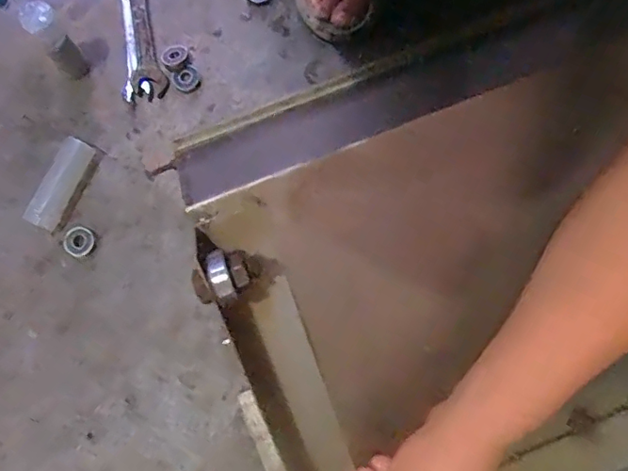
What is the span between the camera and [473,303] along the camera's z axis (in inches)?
15.49

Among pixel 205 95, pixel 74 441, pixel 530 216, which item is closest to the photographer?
pixel 530 216

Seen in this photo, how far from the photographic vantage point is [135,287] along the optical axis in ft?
1.811

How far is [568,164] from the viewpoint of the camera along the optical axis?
1.196 feet

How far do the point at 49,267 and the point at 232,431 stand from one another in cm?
26.1

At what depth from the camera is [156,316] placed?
551 mm

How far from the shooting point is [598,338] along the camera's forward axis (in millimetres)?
309

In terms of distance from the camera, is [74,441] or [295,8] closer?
[74,441]

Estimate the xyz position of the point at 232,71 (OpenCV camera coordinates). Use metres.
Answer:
(-0.096, -0.191, 0.596)

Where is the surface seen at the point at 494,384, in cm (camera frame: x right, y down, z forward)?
(10.9, 9.0, 34.2)

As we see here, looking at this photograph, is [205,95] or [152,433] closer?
[152,433]

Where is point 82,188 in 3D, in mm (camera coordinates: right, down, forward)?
(-260, -52, 566)

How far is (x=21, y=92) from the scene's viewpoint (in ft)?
1.902

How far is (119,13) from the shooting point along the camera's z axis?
60.0 centimetres

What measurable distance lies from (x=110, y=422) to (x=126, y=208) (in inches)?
8.57

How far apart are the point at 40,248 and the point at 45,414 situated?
0.568 feet

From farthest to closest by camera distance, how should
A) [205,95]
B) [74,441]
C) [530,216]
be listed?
1. [205,95]
2. [74,441]
3. [530,216]

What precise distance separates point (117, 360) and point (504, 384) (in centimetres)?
37.6

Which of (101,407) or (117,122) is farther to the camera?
(117,122)

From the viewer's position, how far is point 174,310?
0.553 metres

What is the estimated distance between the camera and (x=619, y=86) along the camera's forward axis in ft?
1.112

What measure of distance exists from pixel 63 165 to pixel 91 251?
0.099m
